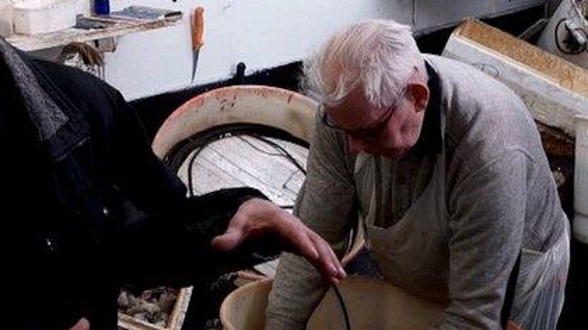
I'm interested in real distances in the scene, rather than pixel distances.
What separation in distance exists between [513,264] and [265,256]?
2.22ft

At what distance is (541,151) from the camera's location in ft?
7.12

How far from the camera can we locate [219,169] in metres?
2.75

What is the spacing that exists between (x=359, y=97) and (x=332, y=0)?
185 cm

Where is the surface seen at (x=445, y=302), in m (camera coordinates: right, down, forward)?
(0.35, 0.32, 2.06)

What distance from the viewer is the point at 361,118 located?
72.5 inches

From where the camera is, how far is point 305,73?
6.98 ft

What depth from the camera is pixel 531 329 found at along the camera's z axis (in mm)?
2386

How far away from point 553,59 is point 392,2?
787 mm

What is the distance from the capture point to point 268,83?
3.46 meters

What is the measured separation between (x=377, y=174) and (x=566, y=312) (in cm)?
215

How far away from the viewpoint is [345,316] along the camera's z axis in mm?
2095

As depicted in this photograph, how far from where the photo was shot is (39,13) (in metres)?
2.44

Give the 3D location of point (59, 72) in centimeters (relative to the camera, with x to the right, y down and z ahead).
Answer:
(-39, -16, 148)

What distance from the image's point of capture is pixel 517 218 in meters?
1.95

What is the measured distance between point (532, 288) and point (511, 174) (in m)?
0.49

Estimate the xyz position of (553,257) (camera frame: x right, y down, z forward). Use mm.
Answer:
(685, 244, 2348)

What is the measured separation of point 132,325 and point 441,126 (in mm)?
937
